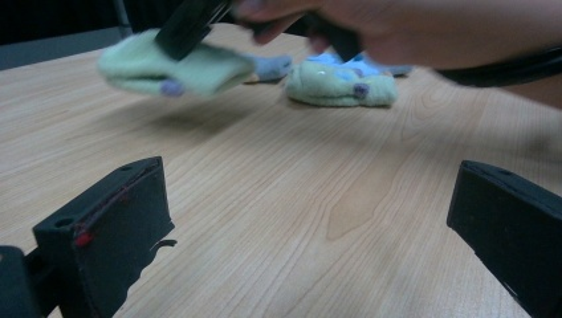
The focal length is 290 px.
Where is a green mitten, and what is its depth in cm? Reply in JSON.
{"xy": [137, 69], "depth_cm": 21.8}
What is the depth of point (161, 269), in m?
0.144
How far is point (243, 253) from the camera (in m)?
0.152
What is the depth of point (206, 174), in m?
0.205
